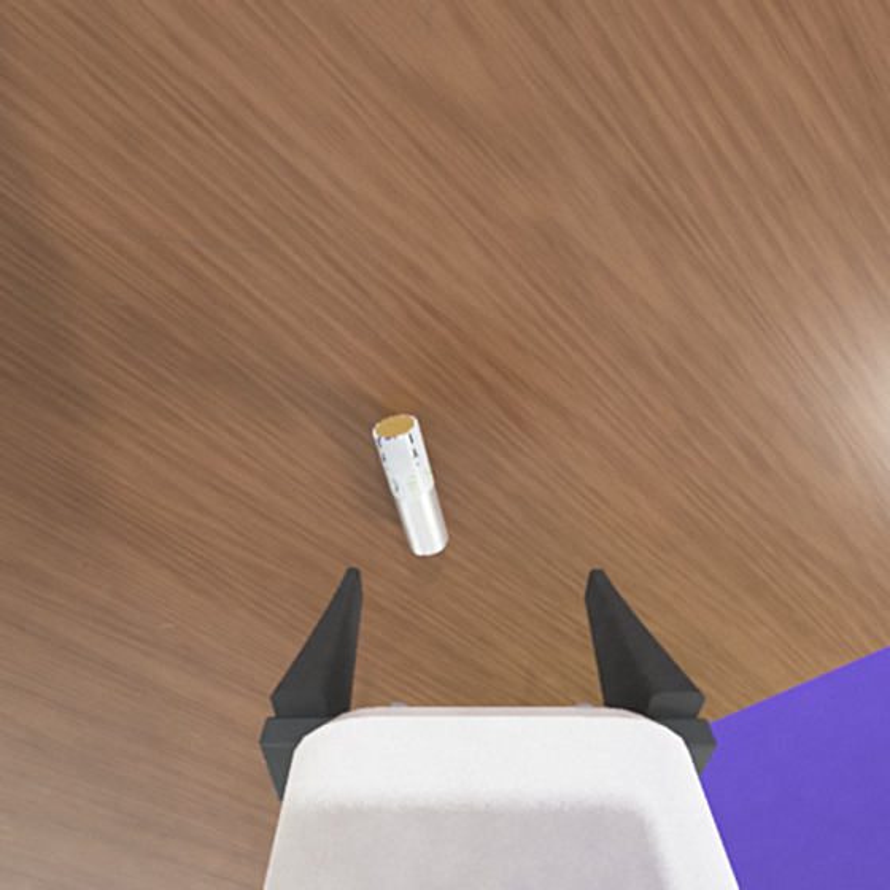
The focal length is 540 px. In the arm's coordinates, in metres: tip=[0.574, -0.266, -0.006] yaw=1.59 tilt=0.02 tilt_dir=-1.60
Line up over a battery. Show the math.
Battery: at (412, 483)
Going straight down, the gripper lands at: (471, 485)
Offset right in the picture ≈ -0.020 m
Offset up in the picture ≈ 0.011 m
Picture right, in the arm's axes = (cos(yaw), sin(yaw)) = (cos(1.59), sin(1.59)) = (-0.019, 1.000)
Picture up, in the arm's axes = (-sin(yaw), cos(yaw)) = (-1.000, -0.019)
Move = offset right × picture right + offset up × picture up = -0.020 × (-0.019, 1.000) + 0.011 × (-1.000, -0.019) = (-0.011, -0.020) m
Goal = tip + move = (0.574, -0.266) + (-0.011, -0.020) = (0.563, -0.286) m
Length of the move = √((-0.011)² + (-0.020)²) = 0.023 m
Lined up before moving (within 0.02 m)? 0.023 ≥ 0.02, so no
